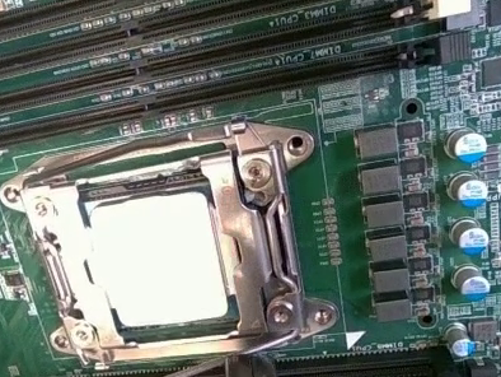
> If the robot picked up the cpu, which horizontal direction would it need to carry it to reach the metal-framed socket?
Right
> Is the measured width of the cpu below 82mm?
Yep
